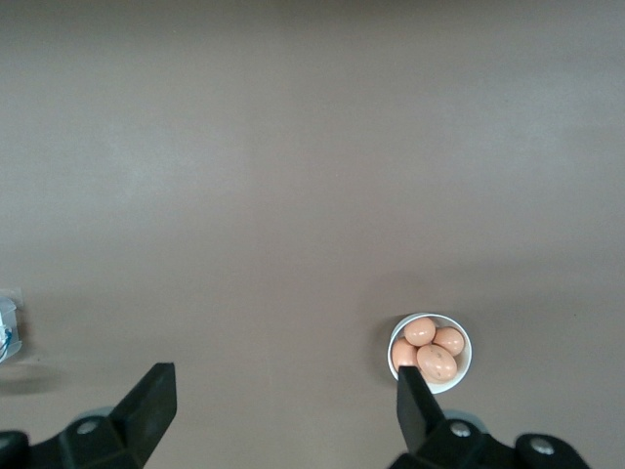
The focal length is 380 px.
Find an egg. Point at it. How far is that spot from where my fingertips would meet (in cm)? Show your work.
Where the fingertips would meet: at (290, 373), depth ≈ 16.4 cm
Egg: at (420, 331), depth ≈ 53.2 cm
Forward = object depth - fingertip depth = 53.2 - 16.4 = 36.8 cm
Right of the fingertips ≈ 15.9 cm
Down from the fingertips ≈ 7.5 cm
Total distance = √(forward² + right² + down²) = √(36.8² + 15.9² + 7.5²) = 40.8 cm
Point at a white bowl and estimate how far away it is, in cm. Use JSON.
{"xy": [441, 321], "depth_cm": 55.2}
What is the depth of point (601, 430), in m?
0.59
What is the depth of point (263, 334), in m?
0.58
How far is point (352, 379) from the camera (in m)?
0.59
